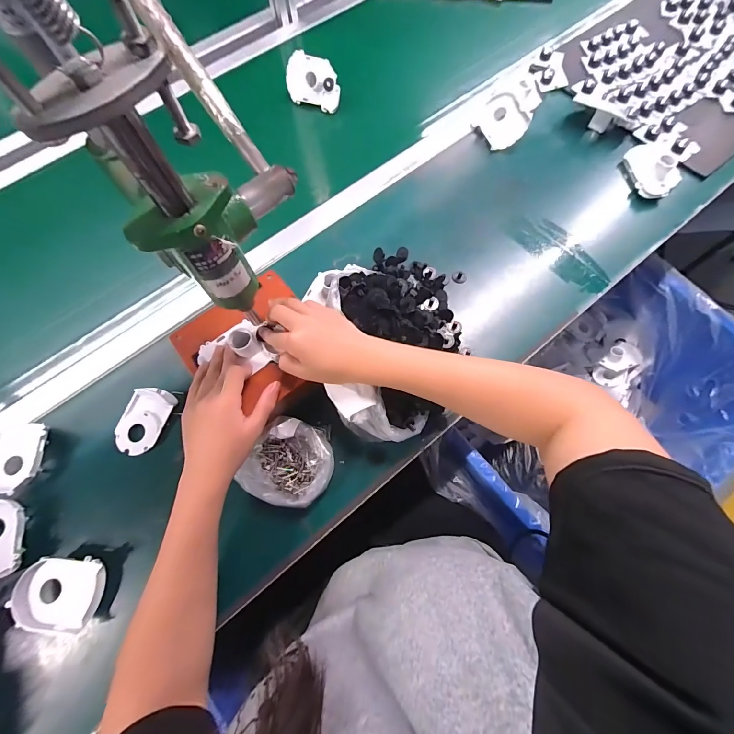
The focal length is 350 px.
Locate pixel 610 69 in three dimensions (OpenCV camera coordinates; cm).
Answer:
(42.5, -52.0, 61.9)

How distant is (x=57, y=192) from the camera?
714 millimetres

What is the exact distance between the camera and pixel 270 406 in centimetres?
37.2

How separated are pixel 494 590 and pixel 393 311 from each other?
300mm

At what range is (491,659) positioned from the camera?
0.666 feet

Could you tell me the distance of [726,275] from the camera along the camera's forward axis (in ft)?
4.114

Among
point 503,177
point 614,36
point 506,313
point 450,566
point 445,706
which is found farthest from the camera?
point 614,36

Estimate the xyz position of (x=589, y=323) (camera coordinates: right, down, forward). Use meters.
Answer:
(0.489, -0.095, 0.778)

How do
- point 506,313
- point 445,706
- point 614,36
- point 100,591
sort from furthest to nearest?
1. point 614,36
2. point 506,313
3. point 100,591
4. point 445,706

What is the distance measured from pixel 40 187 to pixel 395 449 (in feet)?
2.748

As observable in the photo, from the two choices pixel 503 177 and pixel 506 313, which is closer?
pixel 506 313

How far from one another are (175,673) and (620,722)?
12.91 inches

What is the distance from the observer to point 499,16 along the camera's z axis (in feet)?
2.352

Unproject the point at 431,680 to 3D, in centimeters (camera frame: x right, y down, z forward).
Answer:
(3.9, 18.8, 21.3)

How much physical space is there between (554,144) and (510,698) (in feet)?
2.384

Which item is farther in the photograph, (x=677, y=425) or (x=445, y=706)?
(x=677, y=425)

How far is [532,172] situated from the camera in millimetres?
581

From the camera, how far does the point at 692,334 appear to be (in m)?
0.663

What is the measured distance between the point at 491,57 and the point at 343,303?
0.739m

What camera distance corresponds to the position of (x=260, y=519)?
0.405 meters

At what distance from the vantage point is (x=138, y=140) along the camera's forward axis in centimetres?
18.8

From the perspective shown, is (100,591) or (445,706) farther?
(100,591)

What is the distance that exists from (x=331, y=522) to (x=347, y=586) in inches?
2.66
